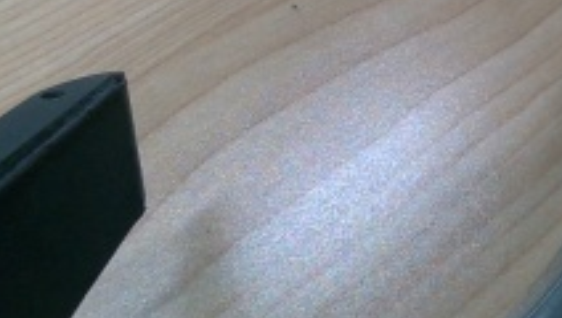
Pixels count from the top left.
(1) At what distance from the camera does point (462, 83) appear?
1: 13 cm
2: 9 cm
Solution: 1
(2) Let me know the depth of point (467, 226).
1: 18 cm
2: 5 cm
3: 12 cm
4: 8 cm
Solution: 3
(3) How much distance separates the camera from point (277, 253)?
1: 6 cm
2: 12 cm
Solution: 2
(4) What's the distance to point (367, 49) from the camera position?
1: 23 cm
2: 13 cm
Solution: 2
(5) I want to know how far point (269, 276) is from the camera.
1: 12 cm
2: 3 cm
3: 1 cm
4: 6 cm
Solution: 1
